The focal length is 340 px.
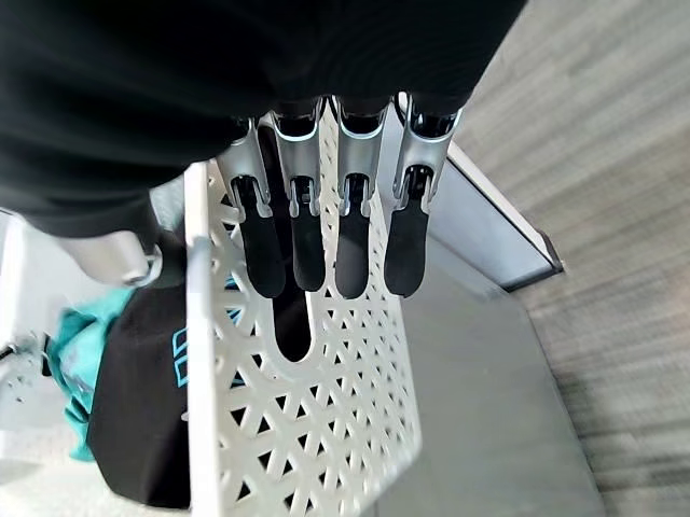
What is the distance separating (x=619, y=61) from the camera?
962 millimetres

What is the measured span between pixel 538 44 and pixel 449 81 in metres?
1.546

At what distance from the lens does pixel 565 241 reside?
3.016 feet

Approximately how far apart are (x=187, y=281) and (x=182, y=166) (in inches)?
1.76

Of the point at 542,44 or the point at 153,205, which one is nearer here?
the point at 153,205

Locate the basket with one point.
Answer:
(323, 430)

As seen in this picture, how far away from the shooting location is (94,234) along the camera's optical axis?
0.072 metres

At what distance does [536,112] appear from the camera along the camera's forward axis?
3.647 ft

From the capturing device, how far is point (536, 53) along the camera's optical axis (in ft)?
3.892

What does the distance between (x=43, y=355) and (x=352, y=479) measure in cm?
28.9

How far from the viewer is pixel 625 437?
0.700 meters

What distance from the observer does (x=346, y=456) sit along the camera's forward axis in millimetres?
149

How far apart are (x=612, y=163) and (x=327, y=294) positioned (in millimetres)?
1081

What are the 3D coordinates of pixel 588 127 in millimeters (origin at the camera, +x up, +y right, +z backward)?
(423, 743, -971)

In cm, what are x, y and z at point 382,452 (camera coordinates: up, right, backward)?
(-9.1, 2.7, -17.4)

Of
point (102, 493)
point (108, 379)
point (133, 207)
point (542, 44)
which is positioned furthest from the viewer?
point (542, 44)

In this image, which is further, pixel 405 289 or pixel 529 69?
pixel 529 69

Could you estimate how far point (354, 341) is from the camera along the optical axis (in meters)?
0.189
